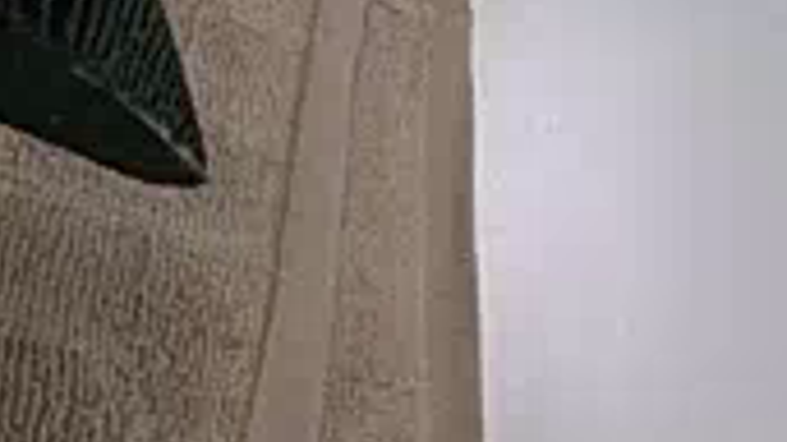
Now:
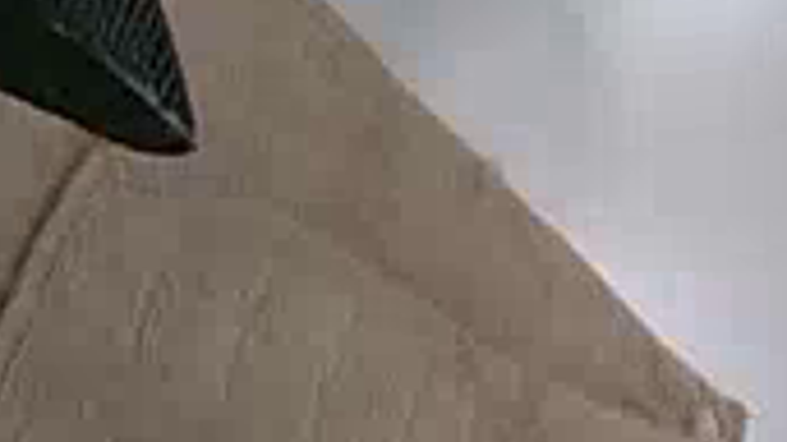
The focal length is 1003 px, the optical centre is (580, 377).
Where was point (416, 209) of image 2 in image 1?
out of view
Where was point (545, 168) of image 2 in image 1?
out of view
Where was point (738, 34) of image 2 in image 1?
out of view
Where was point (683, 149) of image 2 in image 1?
out of view
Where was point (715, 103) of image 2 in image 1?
out of view
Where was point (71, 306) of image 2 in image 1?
out of view
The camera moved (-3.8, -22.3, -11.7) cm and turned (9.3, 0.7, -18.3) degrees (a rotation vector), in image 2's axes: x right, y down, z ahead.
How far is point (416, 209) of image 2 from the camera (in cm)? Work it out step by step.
Same point in image 1: out of view, so can't triangulate
Depth ≈ 36.4 cm
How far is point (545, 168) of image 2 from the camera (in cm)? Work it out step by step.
Same point in image 1: out of view, so can't triangulate
Depth ≈ 42.9 cm
